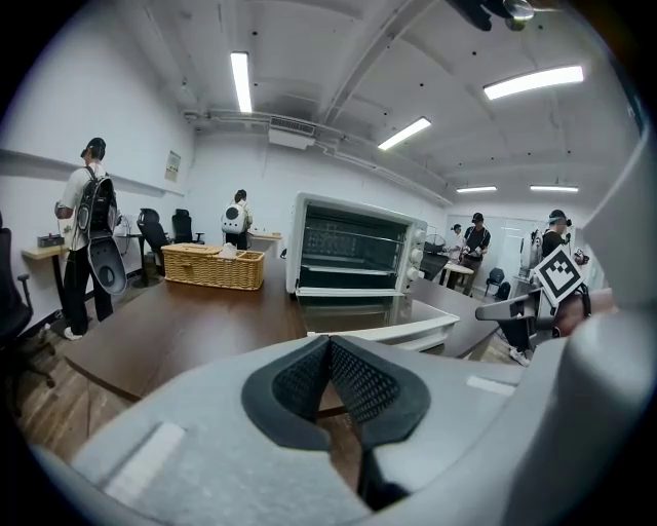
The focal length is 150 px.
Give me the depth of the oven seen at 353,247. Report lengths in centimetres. 66.8
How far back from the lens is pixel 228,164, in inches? 111.2
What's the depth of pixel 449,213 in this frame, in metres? 4.873
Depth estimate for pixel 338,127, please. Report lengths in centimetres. 297.8
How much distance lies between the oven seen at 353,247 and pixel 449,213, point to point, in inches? 253.4
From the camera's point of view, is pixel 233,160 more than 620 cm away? No.
